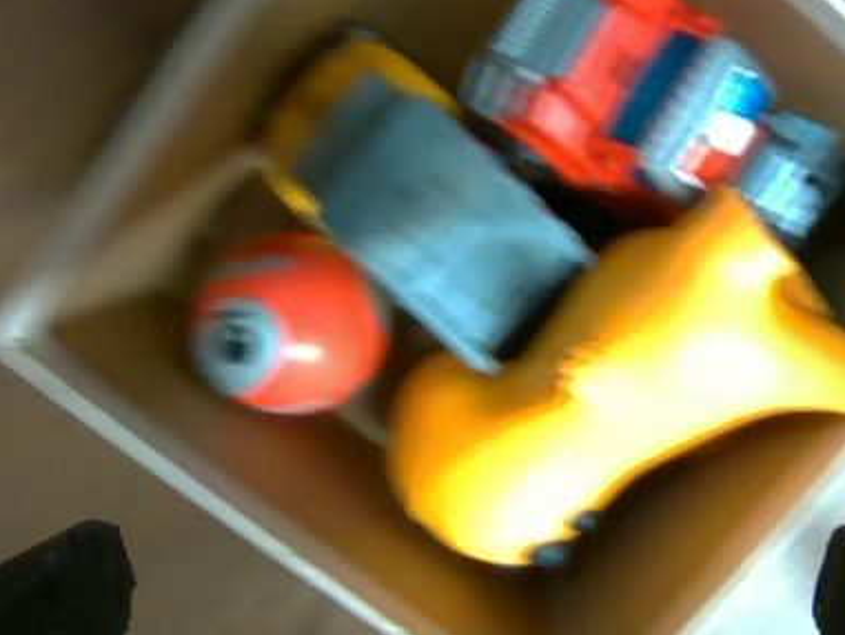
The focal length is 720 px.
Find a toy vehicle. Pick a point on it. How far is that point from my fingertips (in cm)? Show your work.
Where the fingertips would meet: pixel (455, 562), depth: about 9.5 cm
Toy vehicle: pixel (622, 94), depth: about 18.5 cm
Ahead = object depth - fingertip depth = 18.5 - 9.5 = 9.0 cm
Right of the fingertips: about 4.2 cm
Down from the fingertips: about -8.9 cm
Straight-line distance = sqrt(ahead^2 + right^2 + down^2) = sqrt(9.0^2 + 4.2^2 + (-8.9)^2) = 13.3 cm
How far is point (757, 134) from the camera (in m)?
0.194
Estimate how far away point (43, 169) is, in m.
0.261
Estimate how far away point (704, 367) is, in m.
0.178
